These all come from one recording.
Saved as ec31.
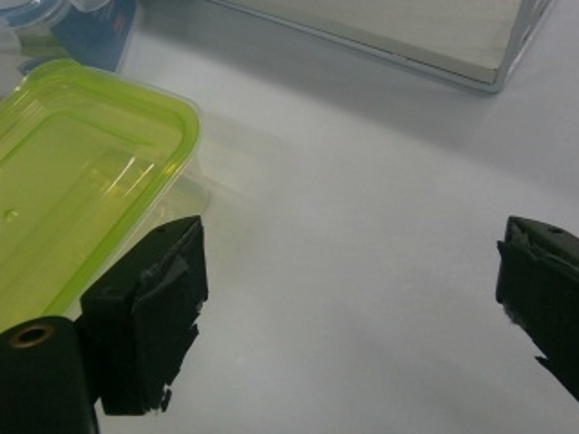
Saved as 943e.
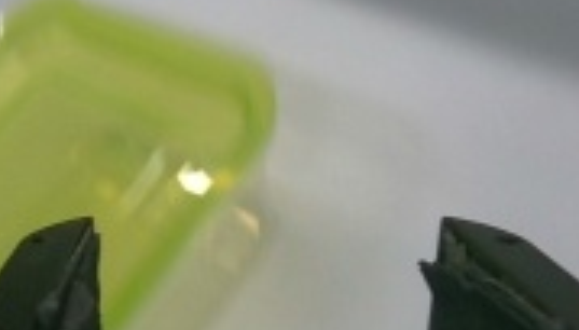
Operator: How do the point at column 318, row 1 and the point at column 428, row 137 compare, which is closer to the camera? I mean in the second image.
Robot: The point at column 428, row 137
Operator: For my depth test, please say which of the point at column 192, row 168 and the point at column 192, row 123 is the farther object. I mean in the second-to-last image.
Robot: The point at column 192, row 168
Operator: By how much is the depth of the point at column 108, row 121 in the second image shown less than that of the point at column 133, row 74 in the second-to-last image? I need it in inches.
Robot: 3.3 in
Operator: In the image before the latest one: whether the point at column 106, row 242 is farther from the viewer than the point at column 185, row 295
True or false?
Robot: True
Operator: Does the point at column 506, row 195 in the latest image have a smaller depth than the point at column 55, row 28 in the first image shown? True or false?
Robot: True
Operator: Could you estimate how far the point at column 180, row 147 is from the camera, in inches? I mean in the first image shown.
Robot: 6.3 in
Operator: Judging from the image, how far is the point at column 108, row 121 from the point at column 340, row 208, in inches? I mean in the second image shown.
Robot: 2.8 in
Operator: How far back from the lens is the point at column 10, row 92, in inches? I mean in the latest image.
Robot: 8.1 in
